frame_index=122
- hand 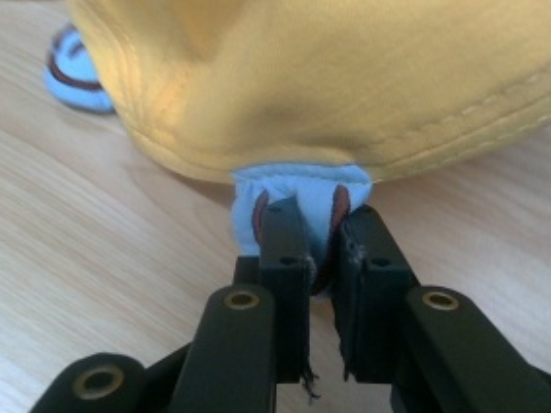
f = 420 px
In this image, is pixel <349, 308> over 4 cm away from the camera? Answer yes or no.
Yes.

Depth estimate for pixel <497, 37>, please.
The distance between the lens and pixel <497, 37> is 9.4 cm.

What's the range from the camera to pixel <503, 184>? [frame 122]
The camera is separated from pixel <503, 184> by 16.8 cm.

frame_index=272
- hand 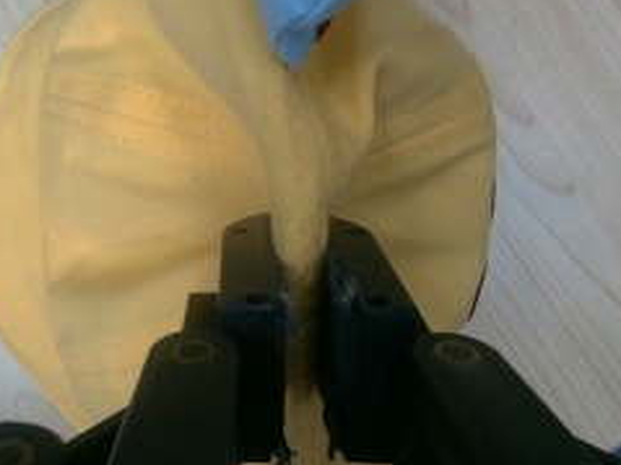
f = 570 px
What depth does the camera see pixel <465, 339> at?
The z-distance from the camera to pixel <465, 339> is 7.8 cm.

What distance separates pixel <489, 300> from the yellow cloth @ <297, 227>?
Between pixel <489, 300> and the yellow cloth @ <297, 227>, the distance is 16.6 cm.

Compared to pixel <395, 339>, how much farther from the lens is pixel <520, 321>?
Along the depth axis, pixel <520, 321> lies beyond pixel <395, 339> by 16.7 cm.

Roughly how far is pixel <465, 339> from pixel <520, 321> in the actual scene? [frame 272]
The estimated distance from pixel <520, 321> to pixel <465, 339> is 18.1 cm.

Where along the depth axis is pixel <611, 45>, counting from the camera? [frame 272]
The distance between the camera and pixel <611, 45> comes out to 23.8 cm.

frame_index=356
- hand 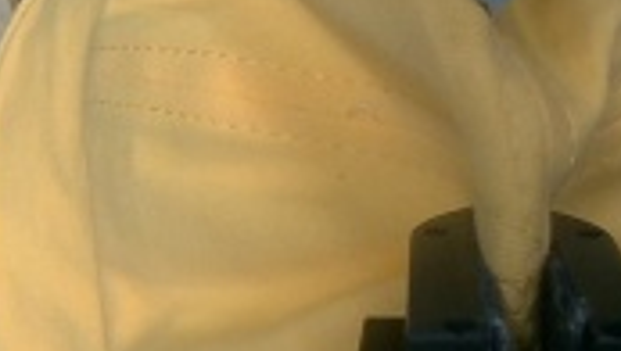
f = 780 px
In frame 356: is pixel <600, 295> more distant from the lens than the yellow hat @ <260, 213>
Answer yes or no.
No.

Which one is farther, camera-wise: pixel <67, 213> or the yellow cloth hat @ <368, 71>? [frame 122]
Of pixel <67, 213> and the yellow cloth hat @ <368, 71>, the more remote from the camera is pixel <67, 213>.

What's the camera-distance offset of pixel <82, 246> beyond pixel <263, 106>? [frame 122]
The depth offset of pixel <82, 246> relative to pixel <263, 106> is 4.8 cm.

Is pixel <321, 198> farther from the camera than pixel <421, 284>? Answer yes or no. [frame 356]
Yes.

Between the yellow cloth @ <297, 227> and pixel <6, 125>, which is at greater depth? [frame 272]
Comparing how far the yellow cloth @ <297, 227> and pixel <6, 125> are from the camera, the farther is pixel <6, 125>.

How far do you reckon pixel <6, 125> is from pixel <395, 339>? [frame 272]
distance from pixel <6, 125> to pixel <395, 339> is roughly 16.5 cm

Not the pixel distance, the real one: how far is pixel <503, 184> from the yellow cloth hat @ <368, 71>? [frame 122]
The actual distance between pixel <503, 184> and the yellow cloth hat @ <368, 71> is close to 9.7 cm.

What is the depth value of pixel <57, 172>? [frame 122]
The distance from the camera to pixel <57, 172> is 15.8 cm.

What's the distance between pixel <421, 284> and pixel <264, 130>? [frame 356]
The direct distance between pixel <421, 284> and pixel <264, 130> works out to 5.4 cm.

